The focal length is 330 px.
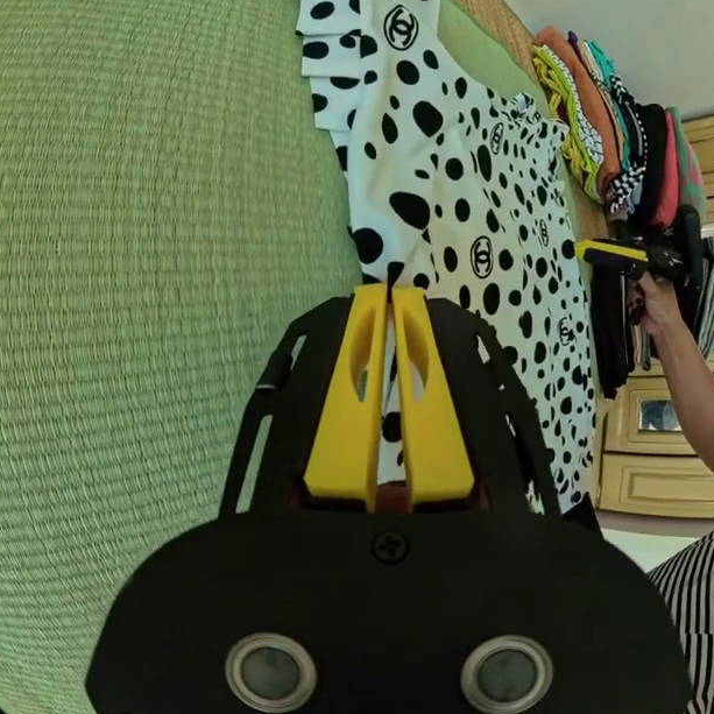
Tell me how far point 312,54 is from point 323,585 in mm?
269

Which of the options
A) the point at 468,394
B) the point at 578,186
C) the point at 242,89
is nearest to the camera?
the point at 468,394

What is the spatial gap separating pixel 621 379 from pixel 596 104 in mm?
628

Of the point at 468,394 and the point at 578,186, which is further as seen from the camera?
the point at 578,186

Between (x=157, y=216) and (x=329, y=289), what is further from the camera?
(x=329, y=289)

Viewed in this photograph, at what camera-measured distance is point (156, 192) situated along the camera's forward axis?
12.9 centimetres

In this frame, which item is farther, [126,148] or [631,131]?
[631,131]

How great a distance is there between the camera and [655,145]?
590 mm

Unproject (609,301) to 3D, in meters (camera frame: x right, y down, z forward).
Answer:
(0.565, -0.106, 0.590)

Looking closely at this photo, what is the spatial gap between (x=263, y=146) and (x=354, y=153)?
5.9 cm

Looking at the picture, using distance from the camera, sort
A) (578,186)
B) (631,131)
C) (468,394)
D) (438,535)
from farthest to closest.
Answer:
(578,186) → (631,131) → (468,394) → (438,535)

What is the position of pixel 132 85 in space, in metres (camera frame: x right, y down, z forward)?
(-0.123, -0.131, 0.108)

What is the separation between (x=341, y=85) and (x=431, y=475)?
235 mm

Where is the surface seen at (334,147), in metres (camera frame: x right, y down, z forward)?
(-0.017, -0.137, 0.188)

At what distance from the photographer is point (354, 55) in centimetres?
16.7

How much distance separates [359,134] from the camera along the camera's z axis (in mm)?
180

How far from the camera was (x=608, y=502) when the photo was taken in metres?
1.331

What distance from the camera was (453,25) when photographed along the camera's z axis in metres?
0.272

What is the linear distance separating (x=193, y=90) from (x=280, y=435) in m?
0.183

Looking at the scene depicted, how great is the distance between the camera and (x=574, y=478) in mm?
435

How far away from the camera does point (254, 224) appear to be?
16.2 cm

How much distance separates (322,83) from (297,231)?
0.364 feet

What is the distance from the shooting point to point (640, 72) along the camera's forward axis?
20.56 inches
